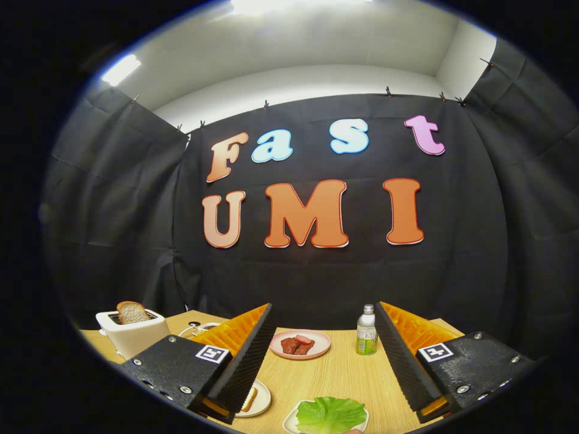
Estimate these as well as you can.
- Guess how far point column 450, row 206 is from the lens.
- 65.7 centimetres.
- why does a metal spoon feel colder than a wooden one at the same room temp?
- Metal conducts heat away from your hand faster than wood does, so it feels colder.
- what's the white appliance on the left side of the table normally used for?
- It's a toaster, normally used for browning slices of bread.
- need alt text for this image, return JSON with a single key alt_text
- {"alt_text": "Fisheye view from a two-jaw gripper facing a wooden table with food and a toaster, with colorful letters on a black curtain behind"}
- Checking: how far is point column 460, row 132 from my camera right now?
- 70.4 centimetres.
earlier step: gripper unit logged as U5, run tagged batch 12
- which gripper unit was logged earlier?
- The gripper unit was logged as U5.
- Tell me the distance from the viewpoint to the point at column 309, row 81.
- 127.4 centimetres.
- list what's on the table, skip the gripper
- There's a white toaster with bread in it, a pink plate with reddish-brown food, a small bottle with green at the bottom, a dish of green leaves and part of another white plate with food on it.
